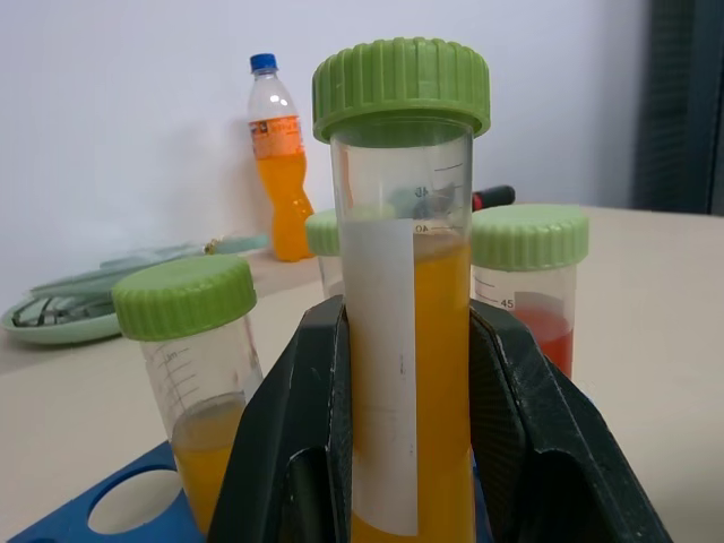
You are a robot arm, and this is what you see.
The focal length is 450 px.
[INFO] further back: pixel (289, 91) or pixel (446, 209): pixel (289, 91)
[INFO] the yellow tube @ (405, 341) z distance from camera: 7.9 cm
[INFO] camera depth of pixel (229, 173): 60.2 cm
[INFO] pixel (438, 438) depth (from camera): 8.3 cm
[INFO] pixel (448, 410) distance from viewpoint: 8.3 cm
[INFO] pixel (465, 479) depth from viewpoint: 8.7 cm
